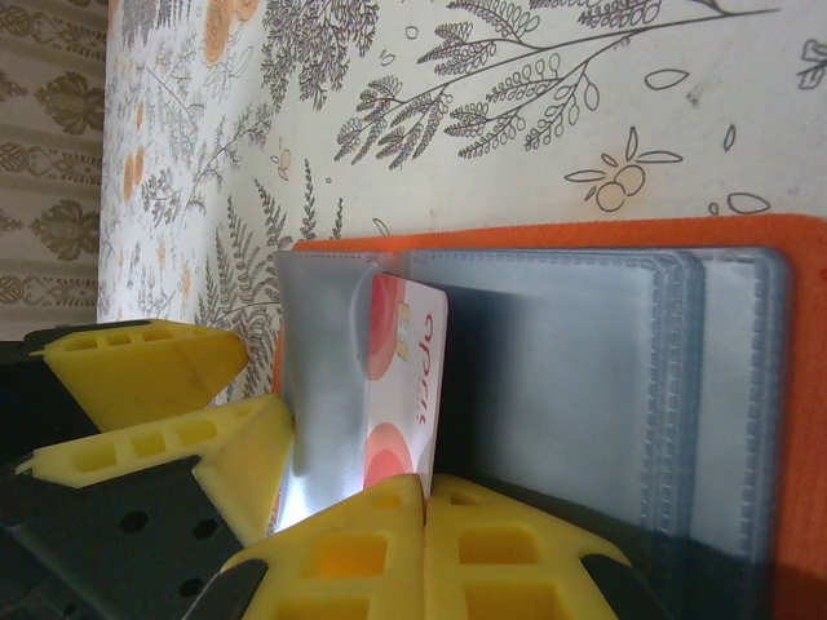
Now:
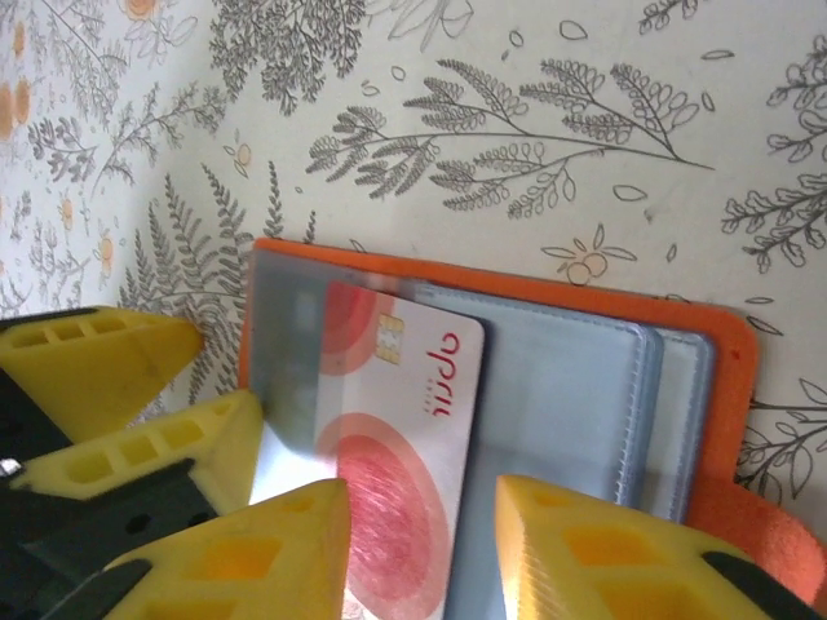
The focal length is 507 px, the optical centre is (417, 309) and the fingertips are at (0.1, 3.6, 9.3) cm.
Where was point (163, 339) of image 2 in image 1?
[208, 349]
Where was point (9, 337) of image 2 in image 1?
[64, 343]
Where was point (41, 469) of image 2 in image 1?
[48, 456]
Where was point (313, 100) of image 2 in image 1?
[339, 87]
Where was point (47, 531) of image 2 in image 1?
[33, 515]
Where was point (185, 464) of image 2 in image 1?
[190, 460]
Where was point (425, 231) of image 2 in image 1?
[442, 191]
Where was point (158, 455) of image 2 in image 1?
[166, 450]
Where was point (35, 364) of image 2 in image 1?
[81, 366]
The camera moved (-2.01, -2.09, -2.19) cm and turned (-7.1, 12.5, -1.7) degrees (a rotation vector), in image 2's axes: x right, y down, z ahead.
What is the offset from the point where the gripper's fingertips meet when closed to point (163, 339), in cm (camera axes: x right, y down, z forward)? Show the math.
Same point in image 1: (208, 349)
Lens distortion: small
With the camera's turn undone = (208, 349) rotated by (7.1, -12.5, 1.7) degrees = (63, 278)
Disparity in x = 63 - 163 = -100 px
Pixels from centre = 63 - 417 = -354 px
Depth = (focal length * move right - pixels from centre * move ahead) / disparity = (507 * (-2.01) - (-354) * (-2.19)) / (-100) = (-1019.07 - 775.26) / (-100) = -1794.33 / (-100) = 17.9 cm
Right of the camera = (x - centre x) * depth / focal length = (163 - 417) * 17.9 / 507 = -9.0 cm
Down from the camera = (y - centre y) * depth / focal length = (339 - 309) * 17.9 / 507 = 1.1 cm
From the fingertips = (right, down, depth) - fingertips = (-9.0, 1.1, 17.9) - (0.1, 3.6, 9.3) = (-9.1, -2.5, 8.6) cm
If I closed now, would that point be between the fingertips? no
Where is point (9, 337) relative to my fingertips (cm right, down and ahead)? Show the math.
Same point in image 1: (64, 343)
Lens distortion: small
With the camera's turn undone = (64, 343) rotated by (7.1, -12.5, 1.7) degrees = (-134, 266)
Disparity in x = -134 - 9 = -143 px
Pixels from centre = -134 - 417 = -551 px
Depth = (focal length * move right - pixels from centre * move ahead) / disparity = (507 * (-2.01) - (-551) * (-2.19)) / (-143) = (-1019.07 - 1206.69) / (-143) = -2225.76 / (-143) = 15.6 cm
Right of the camera ≈ -12.8 cm
Down from the camera ≈ 0.9 cm
From the fingertips = (right, down, depth) - fingertips = (-12.8, 0.9, 15.6) - (0.1, 3.6, 9.3) = (-12.9, -2.7, 6.3) cm
If I closed now, would that point be between the fingertips? no
